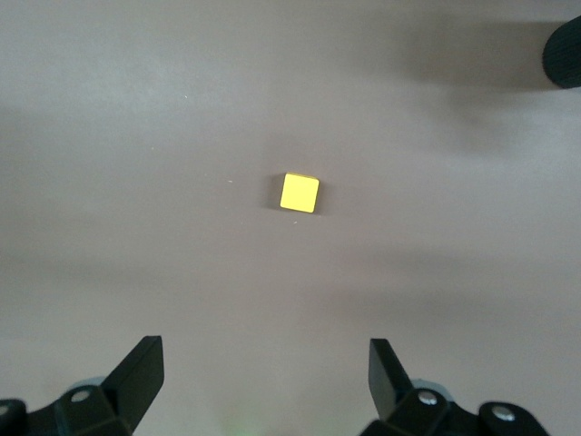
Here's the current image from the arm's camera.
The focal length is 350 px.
Question: Are the camera and the spot at pixel [467, 262] more than 30 cm apart? Return a boolean.
Answer: True

Question: Are the camera and the spot at pixel [59, 163] more than 30 cm apart? Return a boolean.
Answer: True

Question: Are the camera and the spot at pixel [67, 341] more than 25 cm apart? Return a boolean.
Answer: True

Question: Are the camera and the spot at pixel [170, 248] more than 30 cm apart? Return a boolean.
Answer: True

